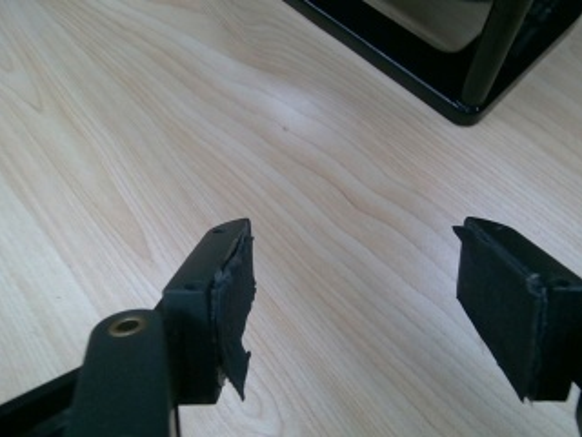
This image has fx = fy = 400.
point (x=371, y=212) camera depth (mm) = 224
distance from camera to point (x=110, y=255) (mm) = 238
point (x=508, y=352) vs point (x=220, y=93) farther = point (x=220, y=93)
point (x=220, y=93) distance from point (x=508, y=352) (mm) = 242
